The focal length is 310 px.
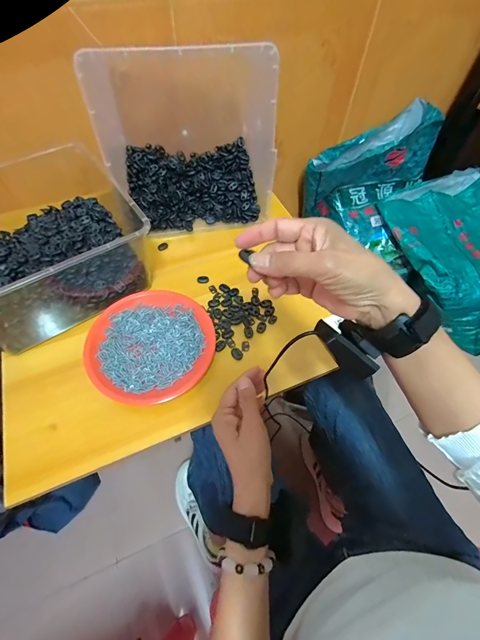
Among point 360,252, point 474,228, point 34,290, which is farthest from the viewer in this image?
point 474,228

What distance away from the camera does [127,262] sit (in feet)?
1.811

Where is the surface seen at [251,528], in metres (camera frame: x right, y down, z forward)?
(0.011, 0.197, 0.294)

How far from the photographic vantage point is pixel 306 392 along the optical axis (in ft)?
1.927

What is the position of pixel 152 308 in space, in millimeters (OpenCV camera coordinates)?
(-149, -19, 525)

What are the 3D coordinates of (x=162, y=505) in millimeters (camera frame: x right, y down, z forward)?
(-243, 583, 979)

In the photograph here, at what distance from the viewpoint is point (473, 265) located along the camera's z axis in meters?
0.935

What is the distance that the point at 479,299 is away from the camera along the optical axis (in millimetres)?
906

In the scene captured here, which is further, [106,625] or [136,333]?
[106,625]

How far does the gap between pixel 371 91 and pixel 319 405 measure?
0.816 metres

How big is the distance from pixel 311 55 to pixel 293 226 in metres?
0.644

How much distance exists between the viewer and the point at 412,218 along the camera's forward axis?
100.4 cm

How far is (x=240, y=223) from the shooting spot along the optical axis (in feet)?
2.160

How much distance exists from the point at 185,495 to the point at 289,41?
3.438ft

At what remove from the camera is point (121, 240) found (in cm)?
43.8

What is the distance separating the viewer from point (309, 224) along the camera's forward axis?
0.263 m

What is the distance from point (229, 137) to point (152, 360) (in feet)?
1.650

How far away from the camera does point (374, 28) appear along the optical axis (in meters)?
0.690

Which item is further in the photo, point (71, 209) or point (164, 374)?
point (71, 209)

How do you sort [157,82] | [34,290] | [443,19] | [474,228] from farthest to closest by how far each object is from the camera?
1. [474,228]
2. [443,19]
3. [157,82]
4. [34,290]

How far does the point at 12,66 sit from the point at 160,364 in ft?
1.764

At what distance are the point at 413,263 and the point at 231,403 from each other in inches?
33.86
